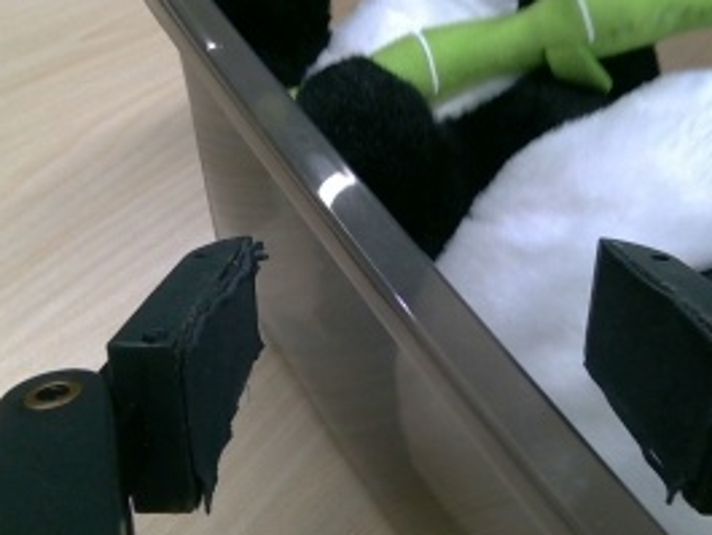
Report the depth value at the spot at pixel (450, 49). around 15.1 cm
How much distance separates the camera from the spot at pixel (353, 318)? around 14.5 cm
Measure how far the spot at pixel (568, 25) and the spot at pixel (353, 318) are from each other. around 9.4 cm
